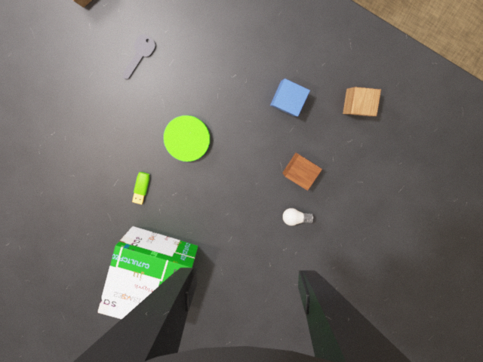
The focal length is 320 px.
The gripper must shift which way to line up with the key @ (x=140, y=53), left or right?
left
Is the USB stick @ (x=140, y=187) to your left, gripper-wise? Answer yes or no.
yes
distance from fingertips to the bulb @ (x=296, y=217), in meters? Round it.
0.26
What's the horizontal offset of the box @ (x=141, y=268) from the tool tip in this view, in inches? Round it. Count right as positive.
-5
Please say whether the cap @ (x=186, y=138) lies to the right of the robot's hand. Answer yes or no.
no
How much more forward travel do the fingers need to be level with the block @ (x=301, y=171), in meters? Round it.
0.24
